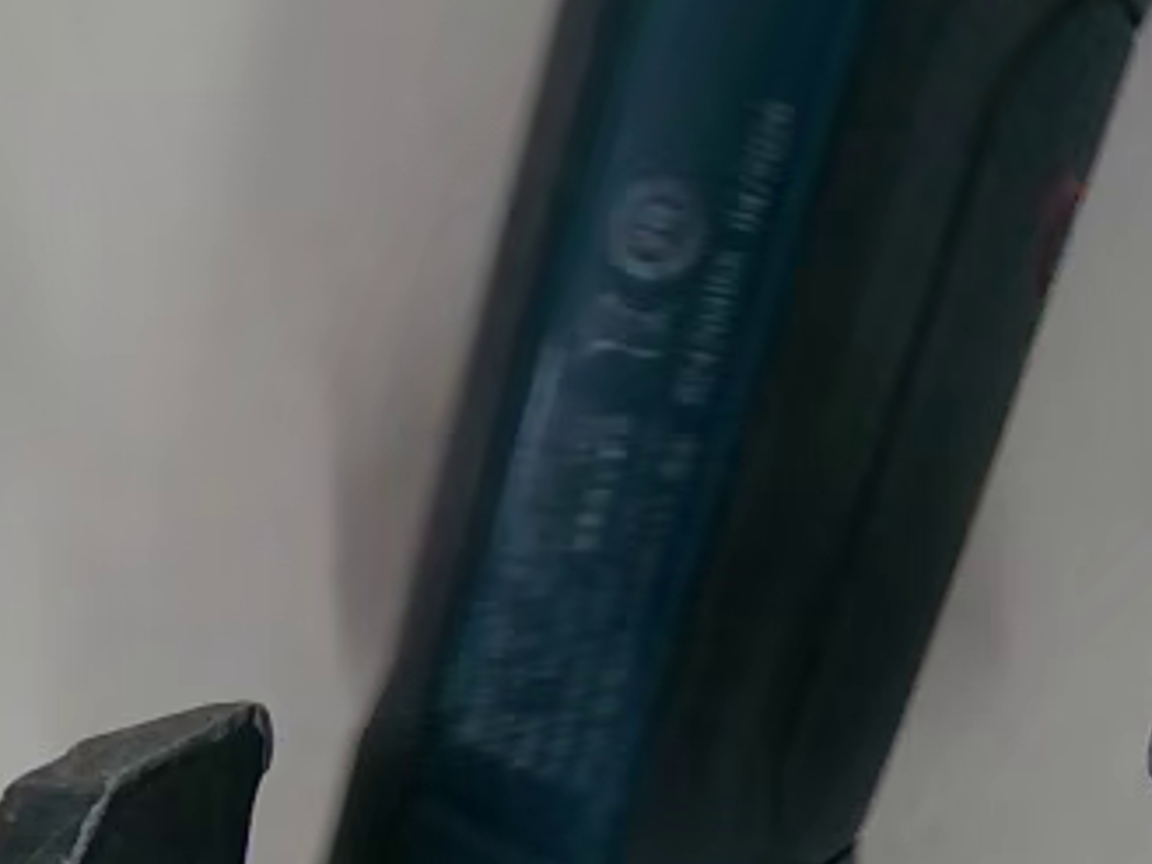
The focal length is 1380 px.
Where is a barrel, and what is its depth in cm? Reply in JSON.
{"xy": [702, 529], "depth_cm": 7.8}
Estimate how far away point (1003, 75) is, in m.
0.074
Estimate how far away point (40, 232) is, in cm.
10.2
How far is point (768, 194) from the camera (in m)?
0.074
